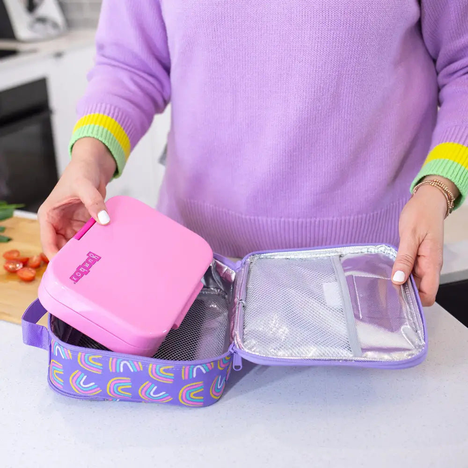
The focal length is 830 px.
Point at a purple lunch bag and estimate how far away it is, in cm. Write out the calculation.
Location: (252, 329)
Edge pixels: (50, 368), (415, 295)
Apparent size = sqrt((415 - 50)**2 + (368 - 295)**2) = 372 px
Physical size ~ 45.9 cm
Distance from the camera = focal length * physical size / apparent size = 830 * 45.9 / 372 = 102.4 cm
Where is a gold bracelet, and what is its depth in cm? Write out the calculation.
Location: (442, 190)
Edge pixels: (422, 180), (454, 203)
Apparent size = sqrt((454 - 422)**2 + (203 - 180)**2) = 39 px
Physical size ~ 5.3 cm
Distance from the camera = focal length * physical size / apparent size = 830 * 5.3 / 39 = 112.8 cm
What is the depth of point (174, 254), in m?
1.081
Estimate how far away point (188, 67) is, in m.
1.275
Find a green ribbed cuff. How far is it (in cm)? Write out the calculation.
Location: (104, 140)
Edge pixels: (78, 128), (126, 160)
Apparent size = sqrt((126 - 78)**2 + (160 - 128)**2) = 58 px
Physical size ~ 8.5 cm
Distance from the camera = focal length * physical size / apparent size = 830 * 8.5 / 58 = 121.6 cm
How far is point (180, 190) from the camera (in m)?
1.415
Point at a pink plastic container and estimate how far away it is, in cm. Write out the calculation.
Location: (127, 278)
Edge pixels: (51, 313), (204, 241)
Apparent size = sqrt((204 - 51)**2 + (313 - 241)**2) = 169 px
Physical size ~ 20.8 cm
Distance from the camera = focal length * physical size / apparent size = 830 * 20.8 / 169 = 102.2 cm
